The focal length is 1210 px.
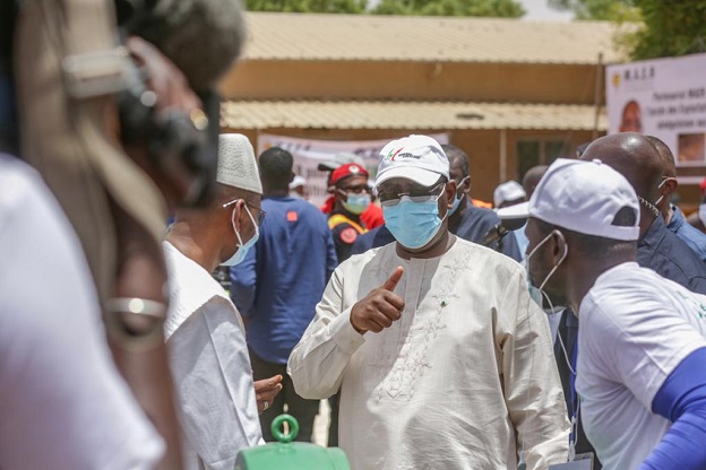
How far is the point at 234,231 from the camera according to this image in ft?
12.1

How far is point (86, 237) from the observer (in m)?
1.20

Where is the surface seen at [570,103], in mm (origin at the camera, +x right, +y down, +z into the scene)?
(4356, -2636, 24219)

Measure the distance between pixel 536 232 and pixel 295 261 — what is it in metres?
4.66

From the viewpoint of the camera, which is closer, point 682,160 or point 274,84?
point 682,160

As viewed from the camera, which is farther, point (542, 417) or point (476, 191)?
point (476, 191)

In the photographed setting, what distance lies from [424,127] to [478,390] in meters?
17.7

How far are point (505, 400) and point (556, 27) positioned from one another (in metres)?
24.5

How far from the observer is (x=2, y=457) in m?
1.12

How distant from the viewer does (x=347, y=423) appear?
4055 mm

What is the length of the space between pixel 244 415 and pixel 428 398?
1016mm

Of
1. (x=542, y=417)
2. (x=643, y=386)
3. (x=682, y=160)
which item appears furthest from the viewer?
(x=682, y=160)

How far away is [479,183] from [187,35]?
22.0 m

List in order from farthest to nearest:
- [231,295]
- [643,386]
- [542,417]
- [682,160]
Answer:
[682,160]
[231,295]
[542,417]
[643,386]

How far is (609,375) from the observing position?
274 cm

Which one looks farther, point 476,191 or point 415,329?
point 476,191

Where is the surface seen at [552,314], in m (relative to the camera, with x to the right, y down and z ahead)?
(0.80, 0.32, 4.84)

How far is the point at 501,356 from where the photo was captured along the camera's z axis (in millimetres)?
3973

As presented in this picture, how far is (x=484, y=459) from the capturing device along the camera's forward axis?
3.88 metres

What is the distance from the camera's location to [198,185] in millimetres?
1321

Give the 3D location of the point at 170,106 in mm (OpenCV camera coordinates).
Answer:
(-197, -139, 1308)

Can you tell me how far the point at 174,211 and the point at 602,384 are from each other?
1.60 metres

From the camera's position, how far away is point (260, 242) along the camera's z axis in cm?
748
